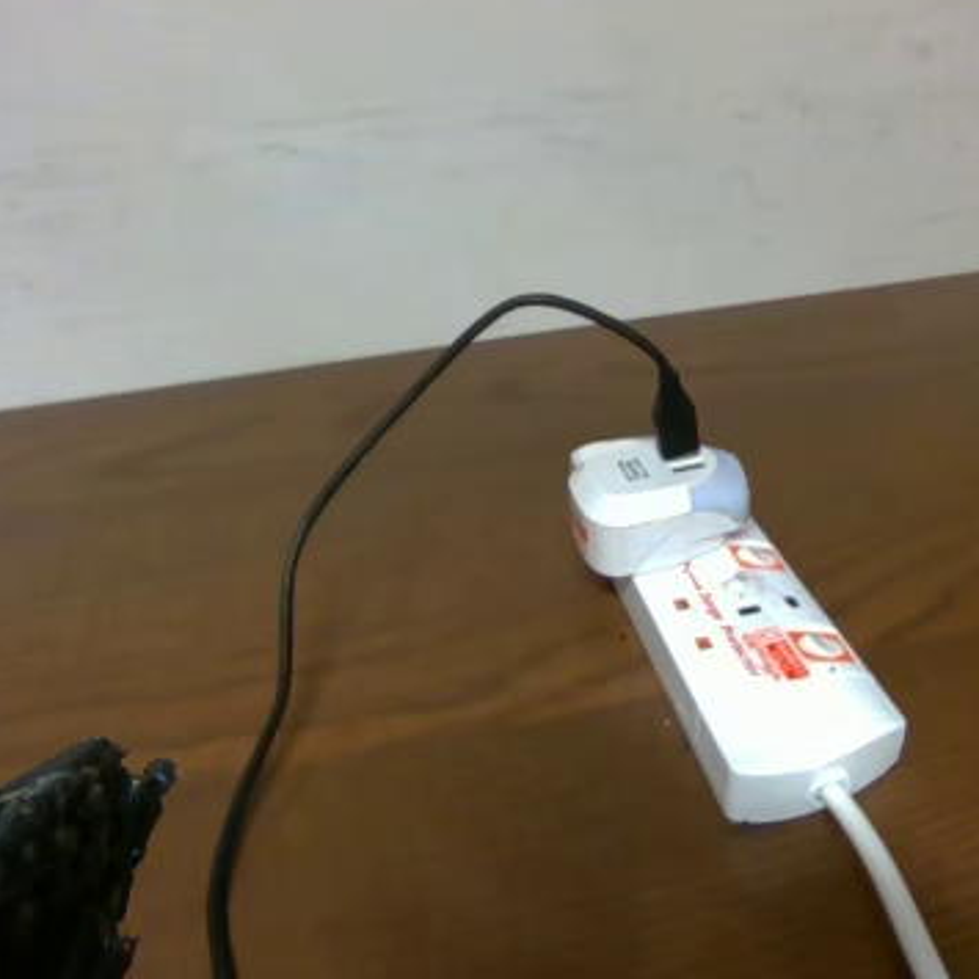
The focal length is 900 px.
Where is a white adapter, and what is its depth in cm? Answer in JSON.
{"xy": [657, 508], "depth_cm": 34.1}
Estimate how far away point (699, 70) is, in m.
0.558
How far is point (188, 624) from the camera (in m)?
0.380
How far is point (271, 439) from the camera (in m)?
0.518
